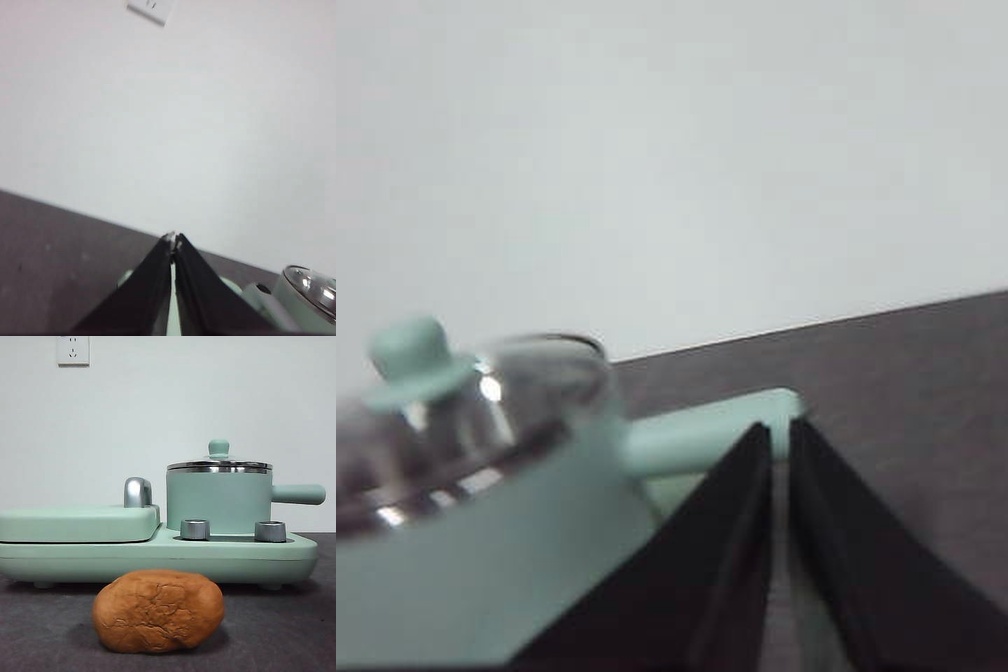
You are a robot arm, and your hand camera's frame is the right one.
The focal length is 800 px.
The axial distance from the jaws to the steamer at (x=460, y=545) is 14.1 cm.
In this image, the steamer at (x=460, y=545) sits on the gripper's left.
